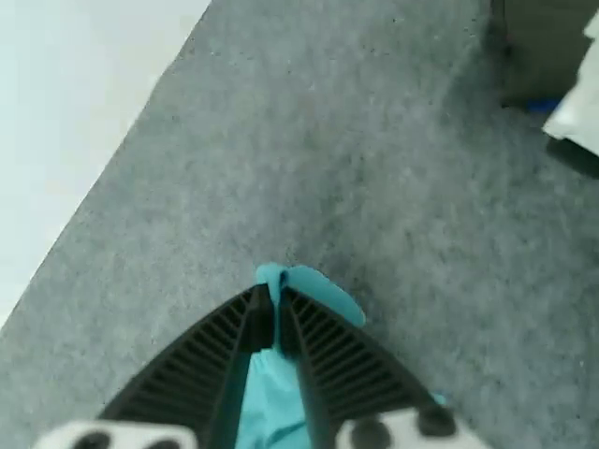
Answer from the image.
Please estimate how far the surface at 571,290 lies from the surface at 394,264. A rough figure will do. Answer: Around 5 in
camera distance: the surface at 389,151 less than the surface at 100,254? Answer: Yes
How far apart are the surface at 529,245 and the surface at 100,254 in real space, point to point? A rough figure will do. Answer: Around 15 in
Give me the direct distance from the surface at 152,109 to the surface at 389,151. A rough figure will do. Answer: Around 11 in
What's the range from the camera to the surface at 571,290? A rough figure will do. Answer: Around 12 in
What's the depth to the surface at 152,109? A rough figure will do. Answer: Around 18 in
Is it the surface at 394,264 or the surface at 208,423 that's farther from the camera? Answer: The surface at 394,264
